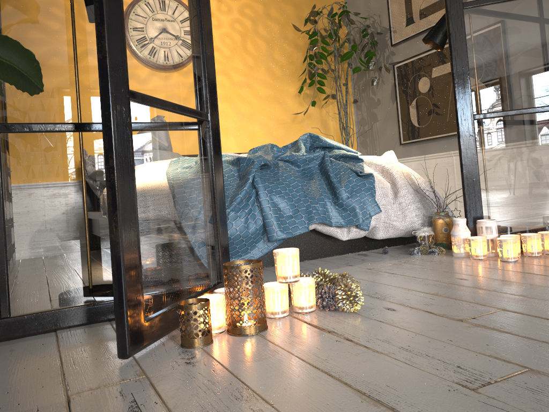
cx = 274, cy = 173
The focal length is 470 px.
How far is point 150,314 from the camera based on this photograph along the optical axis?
1.24 m

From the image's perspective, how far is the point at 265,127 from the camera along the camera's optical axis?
4.82 m

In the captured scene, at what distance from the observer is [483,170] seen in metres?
2.31

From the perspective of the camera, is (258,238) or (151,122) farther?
(258,238)

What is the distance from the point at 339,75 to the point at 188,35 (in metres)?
3.28

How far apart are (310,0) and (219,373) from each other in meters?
4.79

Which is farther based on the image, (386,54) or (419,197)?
(386,54)

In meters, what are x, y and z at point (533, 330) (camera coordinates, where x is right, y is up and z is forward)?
(0.62, -0.37, 1.13)

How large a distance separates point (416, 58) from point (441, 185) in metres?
1.20

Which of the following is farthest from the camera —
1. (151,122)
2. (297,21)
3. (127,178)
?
(297,21)

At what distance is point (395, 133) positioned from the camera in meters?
4.78

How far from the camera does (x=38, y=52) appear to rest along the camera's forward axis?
1506mm

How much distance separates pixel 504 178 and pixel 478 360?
1517 millimetres

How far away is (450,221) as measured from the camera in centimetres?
246

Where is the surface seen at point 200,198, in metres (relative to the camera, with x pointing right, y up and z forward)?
(-0.25, -0.08, 1.58)

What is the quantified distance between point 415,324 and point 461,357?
10.4 inches

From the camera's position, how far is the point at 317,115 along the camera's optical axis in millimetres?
5117

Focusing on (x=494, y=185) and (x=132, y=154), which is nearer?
(x=132, y=154)

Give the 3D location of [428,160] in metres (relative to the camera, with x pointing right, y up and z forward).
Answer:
(1.43, 0.12, 4.40)

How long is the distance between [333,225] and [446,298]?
937 millimetres

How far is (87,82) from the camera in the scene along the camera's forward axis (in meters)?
1.57

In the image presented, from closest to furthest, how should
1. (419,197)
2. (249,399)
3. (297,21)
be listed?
(249,399) → (419,197) → (297,21)

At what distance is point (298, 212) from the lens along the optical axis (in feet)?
7.54
